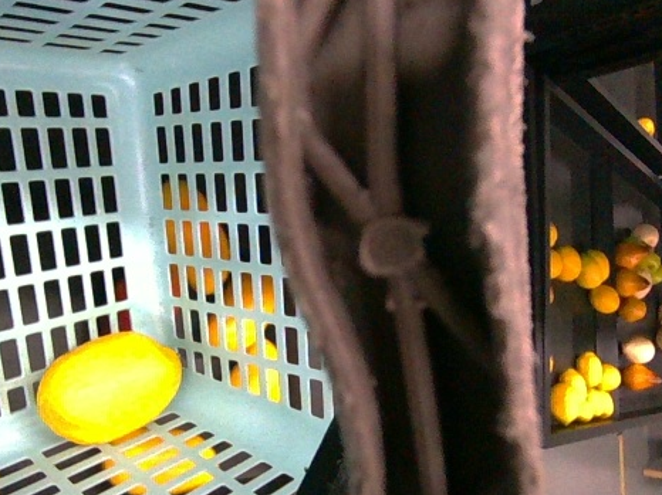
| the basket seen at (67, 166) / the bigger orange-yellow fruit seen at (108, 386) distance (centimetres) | 12.2 |
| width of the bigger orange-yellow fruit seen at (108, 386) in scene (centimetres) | 5.5 |
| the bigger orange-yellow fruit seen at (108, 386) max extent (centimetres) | 7.9 |
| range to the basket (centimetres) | 30.5 |
